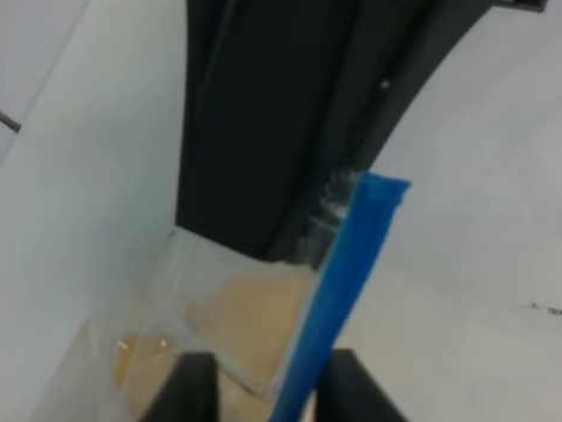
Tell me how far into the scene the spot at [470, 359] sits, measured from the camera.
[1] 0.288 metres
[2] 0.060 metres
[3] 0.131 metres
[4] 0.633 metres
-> [1] 0.288 metres
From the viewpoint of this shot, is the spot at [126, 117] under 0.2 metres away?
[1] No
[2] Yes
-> [1] No
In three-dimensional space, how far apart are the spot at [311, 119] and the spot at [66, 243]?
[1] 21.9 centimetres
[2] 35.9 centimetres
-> [2] 35.9 centimetres
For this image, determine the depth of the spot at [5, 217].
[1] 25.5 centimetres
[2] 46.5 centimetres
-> [2] 46.5 centimetres
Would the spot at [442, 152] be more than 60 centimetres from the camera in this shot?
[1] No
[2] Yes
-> [1] No
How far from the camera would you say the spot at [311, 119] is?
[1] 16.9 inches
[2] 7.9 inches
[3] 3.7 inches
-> [3] 3.7 inches
